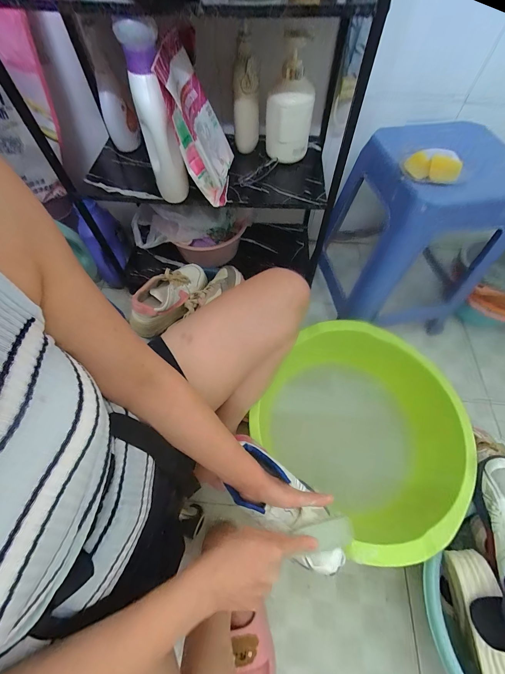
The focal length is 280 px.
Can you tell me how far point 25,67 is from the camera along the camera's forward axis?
0.543 metres

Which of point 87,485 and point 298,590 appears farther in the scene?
point 298,590

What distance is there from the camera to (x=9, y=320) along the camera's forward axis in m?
0.168

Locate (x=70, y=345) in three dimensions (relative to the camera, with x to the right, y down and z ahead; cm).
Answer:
(-15.4, 0.7, 23.4)

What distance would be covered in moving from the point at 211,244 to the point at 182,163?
0.309 metres

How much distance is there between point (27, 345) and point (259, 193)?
0.599 m

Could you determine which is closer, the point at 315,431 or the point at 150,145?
the point at 150,145

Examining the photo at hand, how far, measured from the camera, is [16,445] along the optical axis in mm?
171

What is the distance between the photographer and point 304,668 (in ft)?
1.673

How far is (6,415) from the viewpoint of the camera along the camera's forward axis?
0.543 feet

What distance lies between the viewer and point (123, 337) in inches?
11.52

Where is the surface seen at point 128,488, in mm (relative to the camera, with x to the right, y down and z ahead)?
(-136, 166, 303)

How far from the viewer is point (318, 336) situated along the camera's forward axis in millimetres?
644

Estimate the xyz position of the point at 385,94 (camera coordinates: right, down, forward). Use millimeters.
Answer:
(247, -452, 515)

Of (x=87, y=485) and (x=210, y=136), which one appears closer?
(x=87, y=485)

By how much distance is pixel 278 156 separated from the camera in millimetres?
678

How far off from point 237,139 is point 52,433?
0.765m

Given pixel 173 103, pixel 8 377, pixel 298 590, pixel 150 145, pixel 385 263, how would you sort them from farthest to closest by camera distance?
1. pixel 385 263
2. pixel 298 590
3. pixel 150 145
4. pixel 173 103
5. pixel 8 377

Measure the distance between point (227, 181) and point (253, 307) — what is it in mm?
365

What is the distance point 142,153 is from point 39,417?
0.684 meters

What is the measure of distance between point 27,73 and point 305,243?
80.3 centimetres

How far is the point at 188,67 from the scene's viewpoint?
0.479 meters

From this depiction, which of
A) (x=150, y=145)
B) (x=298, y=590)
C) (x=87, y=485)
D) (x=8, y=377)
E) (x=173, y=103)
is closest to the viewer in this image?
(x=8, y=377)
